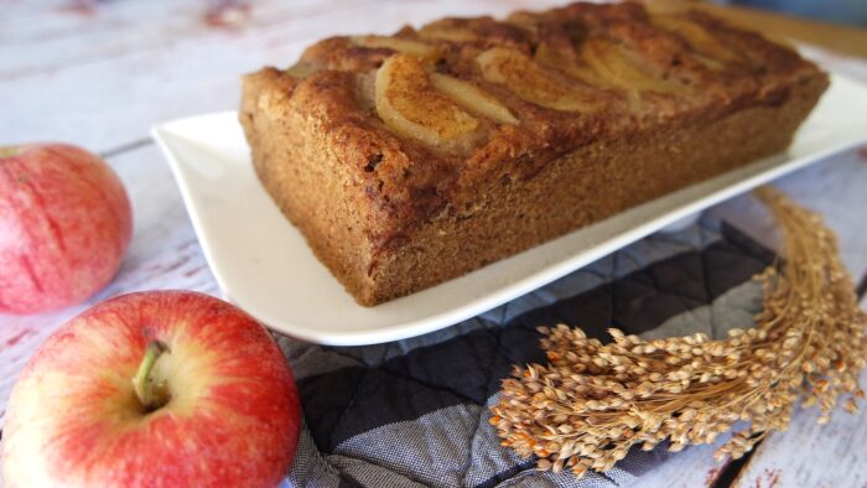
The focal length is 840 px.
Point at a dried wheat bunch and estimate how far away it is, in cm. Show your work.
Position in the image: (699, 367)
Edge pixels: (505, 445), (855, 307)
Span in the image = sqrt((855 - 505)^2 + (445 - 307)^2) = 376 px
Physical span: about 11.1 cm
Distance = focal length * physical span / span in the image = 840 * 11.1 / 376 = 24.8 cm
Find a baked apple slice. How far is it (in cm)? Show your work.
Position in the image: (531, 81)
Edge pixels: (478, 55), (595, 109)
Span in the image = sqrt((595 - 478)^2 + (109 - 55)^2) = 129 px
Physical span: about 4.7 cm
Distance = focal length * physical span / span in the image = 840 * 4.7 / 129 = 30.6 cm
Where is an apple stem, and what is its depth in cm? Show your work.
Position in the image: (145, 379)
Edge pixels: (149, 410), (151, 341)
Span in the image = sqrt((151 - 149)^2 + (410 - 341)^2) = 69 px
Physical span: about 1.8 cm
Distance = focal length * physical span / span in the image = 840 * 1.8 / 69 = 21.9 cm
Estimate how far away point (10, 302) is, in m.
0.280
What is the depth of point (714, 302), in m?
0.302
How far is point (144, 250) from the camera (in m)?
0.326
